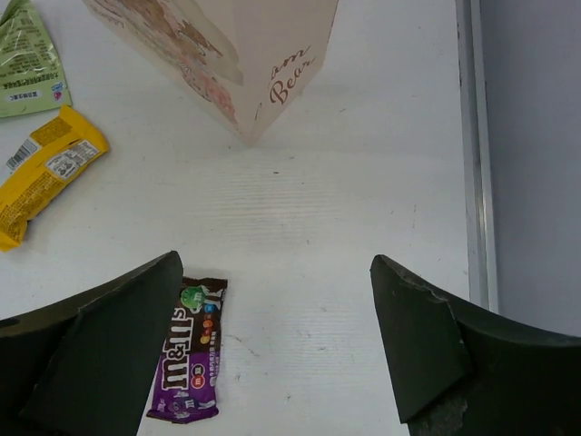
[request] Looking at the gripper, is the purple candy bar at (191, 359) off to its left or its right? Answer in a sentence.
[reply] In the photo, the purple candy bar at (191, 359) is found to the left of the gripper.
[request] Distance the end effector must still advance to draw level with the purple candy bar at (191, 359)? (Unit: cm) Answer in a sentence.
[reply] The approach depth from the fingertips to the purple candy bar at (191, 359) is about 2.3 centimeters.
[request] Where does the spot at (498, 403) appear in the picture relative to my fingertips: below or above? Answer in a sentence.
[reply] The spot at (498, 403) appears below the fingertips in the picture.
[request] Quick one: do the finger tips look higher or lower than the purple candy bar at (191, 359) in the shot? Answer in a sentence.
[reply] The finger tips are higher in the shot.
